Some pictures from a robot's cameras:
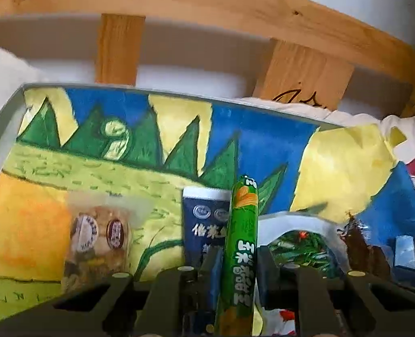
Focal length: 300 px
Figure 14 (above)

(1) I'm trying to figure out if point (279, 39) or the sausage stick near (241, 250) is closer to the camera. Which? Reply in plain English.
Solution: The sausage stick near (241, 250) is closer to the camera.
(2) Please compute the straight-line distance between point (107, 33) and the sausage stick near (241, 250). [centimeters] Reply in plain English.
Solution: Around 24.4 cm.
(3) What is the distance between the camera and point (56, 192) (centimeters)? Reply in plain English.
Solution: Roughly 20.2 cm from the viewpoint.
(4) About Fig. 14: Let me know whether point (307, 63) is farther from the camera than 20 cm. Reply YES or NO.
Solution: YES
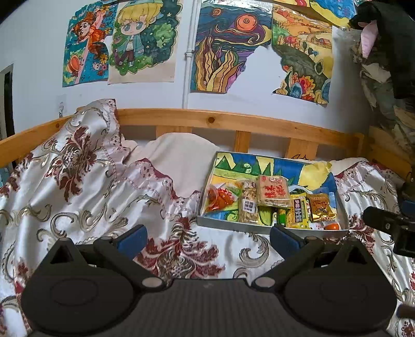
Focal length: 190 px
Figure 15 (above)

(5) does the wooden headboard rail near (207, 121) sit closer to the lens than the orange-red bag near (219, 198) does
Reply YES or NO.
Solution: NO
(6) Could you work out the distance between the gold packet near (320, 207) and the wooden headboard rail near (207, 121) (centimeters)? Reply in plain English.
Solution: They're about 41.2 cm apart.
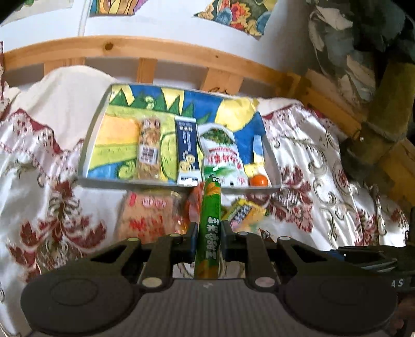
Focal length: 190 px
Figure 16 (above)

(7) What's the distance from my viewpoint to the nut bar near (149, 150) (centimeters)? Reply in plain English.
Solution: About 29.6 cm from the camera.
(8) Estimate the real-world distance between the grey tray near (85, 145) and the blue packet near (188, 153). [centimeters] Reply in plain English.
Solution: Just about 18.4 cm.
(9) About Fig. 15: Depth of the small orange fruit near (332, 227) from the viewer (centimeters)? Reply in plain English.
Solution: Approximately 35.7 cm.
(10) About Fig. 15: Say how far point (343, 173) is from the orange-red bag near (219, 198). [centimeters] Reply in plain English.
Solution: Around 42.4 cm, point to point.
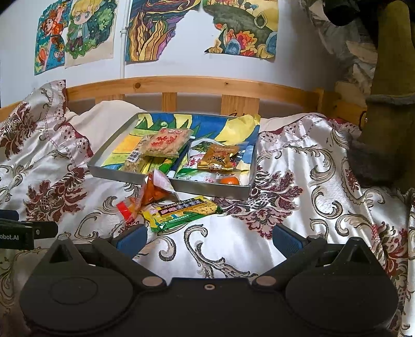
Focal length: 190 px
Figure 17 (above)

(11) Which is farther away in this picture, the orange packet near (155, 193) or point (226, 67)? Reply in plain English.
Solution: That's point (226, 67).
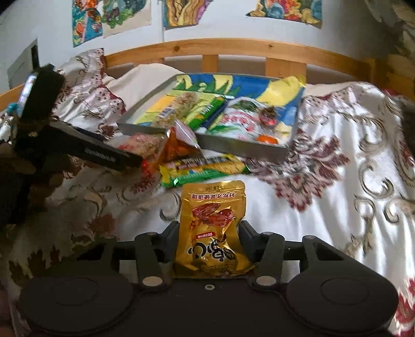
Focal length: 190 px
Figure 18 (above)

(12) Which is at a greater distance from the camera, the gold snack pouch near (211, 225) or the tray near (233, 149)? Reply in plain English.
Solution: The tray sits farther back.
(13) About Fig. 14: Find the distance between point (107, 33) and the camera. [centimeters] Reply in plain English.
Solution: It's roughly 26.6 cm from the lens.
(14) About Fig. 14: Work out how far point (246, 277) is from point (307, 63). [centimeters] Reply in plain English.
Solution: About 28.0 cm apart.
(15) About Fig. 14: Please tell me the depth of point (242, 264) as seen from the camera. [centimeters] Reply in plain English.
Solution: Approximately 13.8 cm.
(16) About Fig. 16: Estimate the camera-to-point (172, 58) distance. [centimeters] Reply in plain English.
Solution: Roughly 41.0 cm.
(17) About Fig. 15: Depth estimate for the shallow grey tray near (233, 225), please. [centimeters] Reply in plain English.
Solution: It's roughly 37.7 cm from the lens.
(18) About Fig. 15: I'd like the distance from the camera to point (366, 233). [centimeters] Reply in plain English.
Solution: About 32.7 cm from the camera.
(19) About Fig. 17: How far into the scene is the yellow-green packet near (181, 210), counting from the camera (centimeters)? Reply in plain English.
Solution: Roughly 27.4 cm from the viewpoint.
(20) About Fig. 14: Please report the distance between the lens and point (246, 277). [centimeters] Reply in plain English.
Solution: Around 13.3 cm.
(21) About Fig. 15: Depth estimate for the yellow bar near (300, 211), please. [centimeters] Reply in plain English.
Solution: About 39.0 cm.
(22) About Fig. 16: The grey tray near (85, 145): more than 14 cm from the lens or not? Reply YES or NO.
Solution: YES
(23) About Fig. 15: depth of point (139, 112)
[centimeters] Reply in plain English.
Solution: 57.3 cm or so.
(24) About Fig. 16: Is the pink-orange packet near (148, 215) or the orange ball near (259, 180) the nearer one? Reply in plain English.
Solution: The pink-orange packet is nearer.
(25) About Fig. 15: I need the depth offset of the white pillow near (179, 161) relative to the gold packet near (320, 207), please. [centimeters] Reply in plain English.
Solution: Estimated 13.1 cm.
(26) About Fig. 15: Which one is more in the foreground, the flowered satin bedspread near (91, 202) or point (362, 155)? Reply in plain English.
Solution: Closer: the flowered satin bedspread near (91, 202)
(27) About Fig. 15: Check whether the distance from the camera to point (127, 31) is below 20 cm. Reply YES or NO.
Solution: NO
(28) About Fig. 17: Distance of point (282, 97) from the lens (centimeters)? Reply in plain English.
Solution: About 54.4 cm from the camera.
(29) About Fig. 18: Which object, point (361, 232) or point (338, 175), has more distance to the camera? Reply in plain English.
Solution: point (338, 175)
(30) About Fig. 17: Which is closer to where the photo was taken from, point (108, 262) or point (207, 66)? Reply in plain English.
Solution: Point (108, 262), it seems.
